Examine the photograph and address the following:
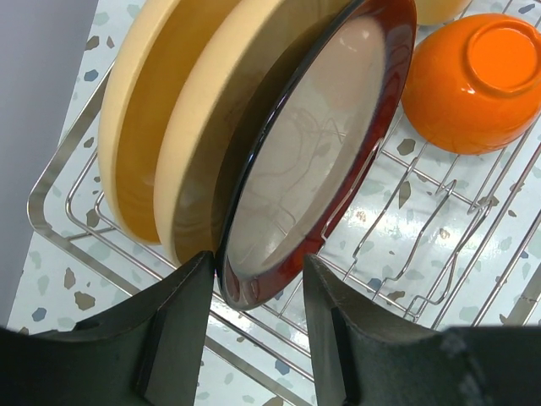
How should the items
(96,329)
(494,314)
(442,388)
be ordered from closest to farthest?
(442,388) < (96,329) < (494,314)

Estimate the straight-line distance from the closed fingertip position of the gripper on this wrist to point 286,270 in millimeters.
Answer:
116

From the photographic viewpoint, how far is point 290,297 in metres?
0.31

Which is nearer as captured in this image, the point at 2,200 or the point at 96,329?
the point at 96,329

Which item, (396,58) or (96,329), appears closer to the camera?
(96,329)

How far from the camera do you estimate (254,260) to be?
21.7 cm

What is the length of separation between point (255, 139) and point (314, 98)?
6.7 centimetres

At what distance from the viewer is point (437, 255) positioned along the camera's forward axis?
1.000 feet

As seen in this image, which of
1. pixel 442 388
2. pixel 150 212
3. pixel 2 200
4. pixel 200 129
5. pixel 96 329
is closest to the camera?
pixel 442 388

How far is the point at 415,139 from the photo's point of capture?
31.4cm

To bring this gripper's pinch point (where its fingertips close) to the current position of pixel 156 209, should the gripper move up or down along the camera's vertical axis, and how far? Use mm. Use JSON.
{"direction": "up", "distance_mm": 23}

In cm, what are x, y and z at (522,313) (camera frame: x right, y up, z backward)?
(22.5, -9.8, -29.7)

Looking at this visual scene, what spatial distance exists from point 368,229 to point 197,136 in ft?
0.75

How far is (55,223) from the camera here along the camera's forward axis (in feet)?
1.08

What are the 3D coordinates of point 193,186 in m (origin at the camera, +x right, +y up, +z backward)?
(-0.032, 0.007, -0.129)

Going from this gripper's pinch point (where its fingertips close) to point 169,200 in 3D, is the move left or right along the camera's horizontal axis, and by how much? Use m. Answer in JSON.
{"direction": "left", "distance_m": 0.033}

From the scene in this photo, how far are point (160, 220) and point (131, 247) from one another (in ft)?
0.70

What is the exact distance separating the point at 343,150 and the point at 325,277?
0.510ft

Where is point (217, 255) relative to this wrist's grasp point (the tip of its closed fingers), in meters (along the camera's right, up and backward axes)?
(-0.015, 0.004, 0.014)

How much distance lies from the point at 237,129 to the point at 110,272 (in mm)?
264

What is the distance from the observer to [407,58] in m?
0.21

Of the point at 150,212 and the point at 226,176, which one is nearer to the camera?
the point at 226,176

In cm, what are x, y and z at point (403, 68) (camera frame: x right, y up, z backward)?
(8.5, 9.2, -21.8)

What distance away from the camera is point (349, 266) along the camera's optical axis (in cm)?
30.9

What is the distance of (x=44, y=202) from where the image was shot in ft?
1.09

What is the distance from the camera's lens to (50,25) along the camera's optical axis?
324 mm

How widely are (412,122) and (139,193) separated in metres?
0.23
